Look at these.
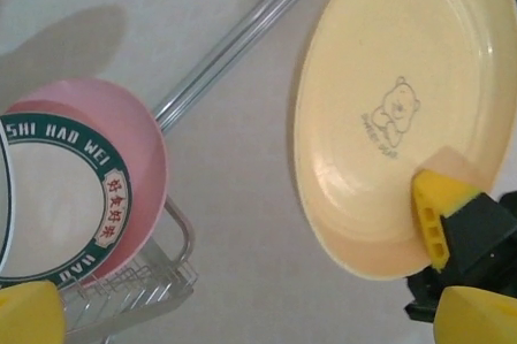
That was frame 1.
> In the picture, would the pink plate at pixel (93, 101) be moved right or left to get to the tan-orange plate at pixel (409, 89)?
right
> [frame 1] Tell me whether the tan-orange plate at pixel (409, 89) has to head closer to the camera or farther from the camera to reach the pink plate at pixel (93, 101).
farther
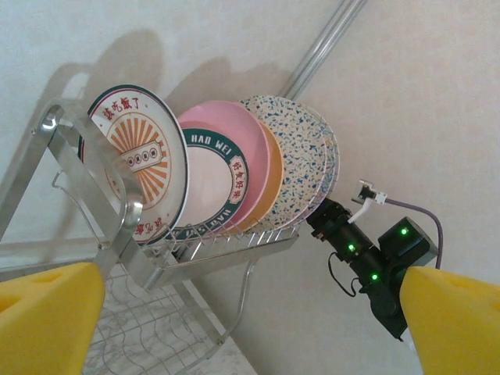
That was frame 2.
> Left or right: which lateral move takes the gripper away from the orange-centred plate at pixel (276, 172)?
left
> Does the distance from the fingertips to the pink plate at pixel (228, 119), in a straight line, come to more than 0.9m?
no
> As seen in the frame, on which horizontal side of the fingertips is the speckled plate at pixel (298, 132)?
right
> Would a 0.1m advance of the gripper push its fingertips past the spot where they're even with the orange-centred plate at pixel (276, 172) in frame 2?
no
